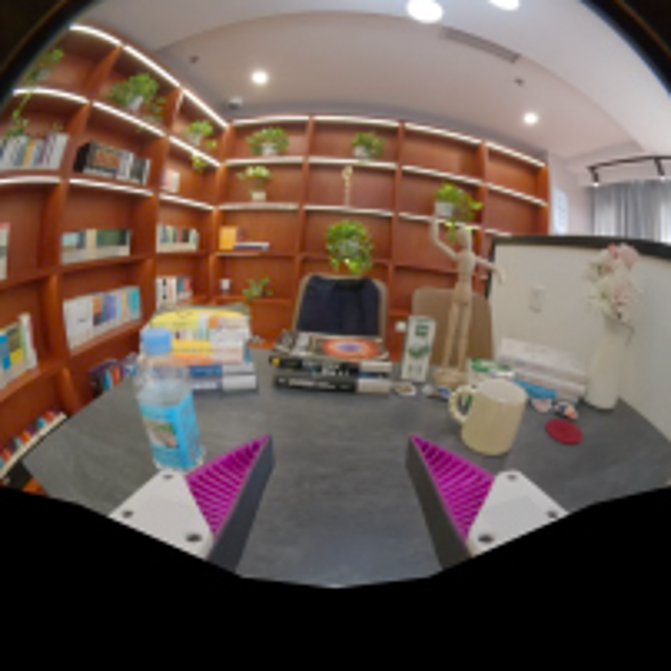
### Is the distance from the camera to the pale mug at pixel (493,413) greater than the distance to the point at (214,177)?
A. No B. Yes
A

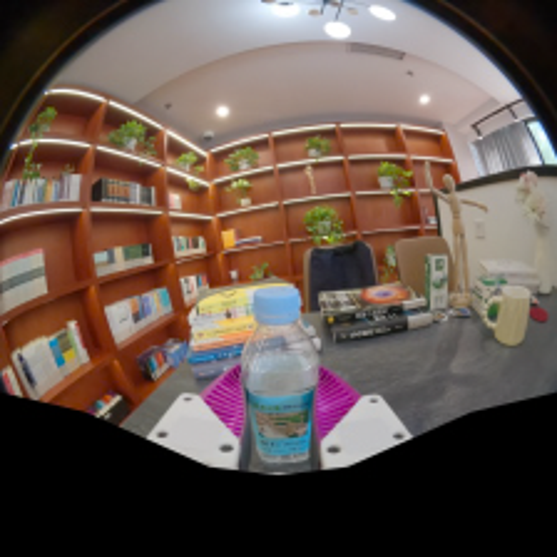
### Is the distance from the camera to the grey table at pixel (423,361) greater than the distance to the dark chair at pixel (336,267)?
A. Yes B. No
B

